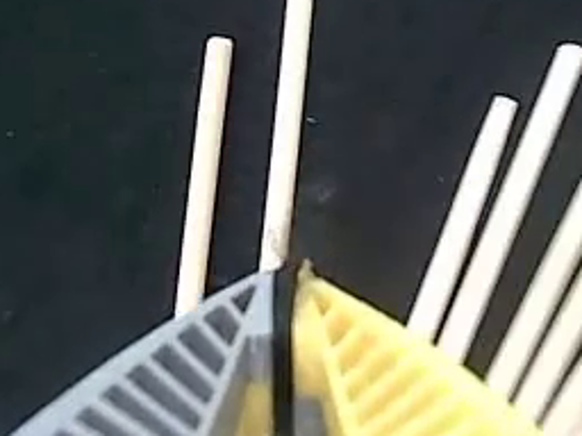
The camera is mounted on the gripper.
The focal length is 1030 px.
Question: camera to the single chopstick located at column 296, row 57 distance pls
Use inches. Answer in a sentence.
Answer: Looking through the camera, the single chopstick located at column 296, row 57 is about 8.6 inches away.

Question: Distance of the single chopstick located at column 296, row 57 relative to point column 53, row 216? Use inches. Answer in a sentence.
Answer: The segment joining point column 53, row 216 and the single chopstick located at column 296, row 57 has a length of 2.4 inches.

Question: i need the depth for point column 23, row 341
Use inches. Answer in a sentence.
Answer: The depth of point column 23, row 341 is 8.7 inches.

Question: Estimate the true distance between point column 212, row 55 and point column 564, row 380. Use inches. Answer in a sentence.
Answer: A string stretched from point column 212, row 55 to point column 564, row 380 would measure 4.0 inches.

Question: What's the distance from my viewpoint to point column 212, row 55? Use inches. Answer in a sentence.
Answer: The estimated depth of point column 212, row 55 from the camera is 8.6 inches.

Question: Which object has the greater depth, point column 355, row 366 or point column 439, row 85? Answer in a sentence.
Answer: Of point column 355, row 366 and point column 439, row 85, the one sitting further away is point column 439, row 85.

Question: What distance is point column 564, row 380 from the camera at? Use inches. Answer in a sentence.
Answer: In camera coordinates, point column 564, row 380 has a depth of 8.7 inches.

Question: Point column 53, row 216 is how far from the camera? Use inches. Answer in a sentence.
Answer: In camera coordinates, point column 53, row 216 has a depth of 8.7 inches.

